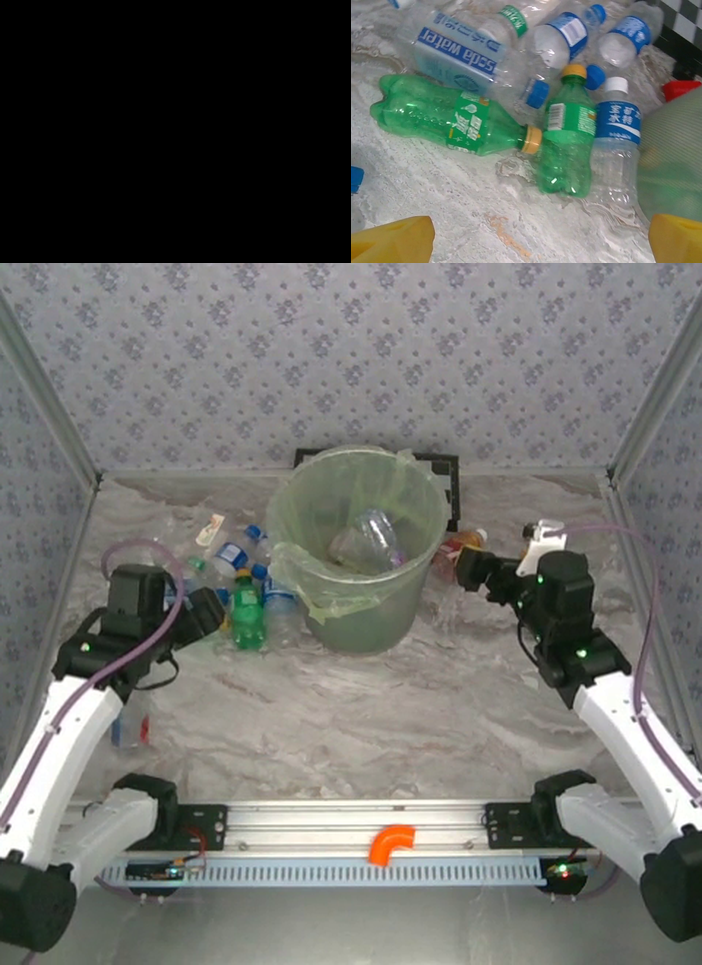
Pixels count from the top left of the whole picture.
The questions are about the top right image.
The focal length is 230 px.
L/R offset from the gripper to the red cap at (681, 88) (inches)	right 8.9
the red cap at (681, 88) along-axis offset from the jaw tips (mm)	302
